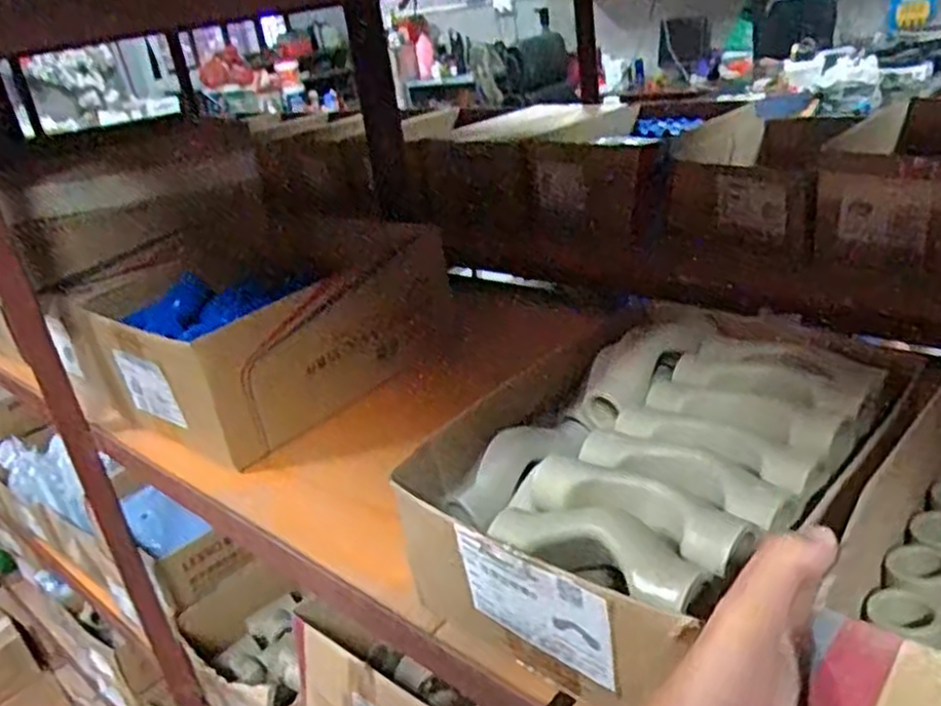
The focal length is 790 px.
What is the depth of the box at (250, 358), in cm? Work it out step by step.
Opposite edges: (124, 417), (431, 226)
True size ≈ 36.4 cm
Size in the image = √((431 - 124)² + (417 - 226)²) = 362 px
Distance from the camera = focal length · true size / size in the image = 790 · 36.4 / 362 = 79.4 cm
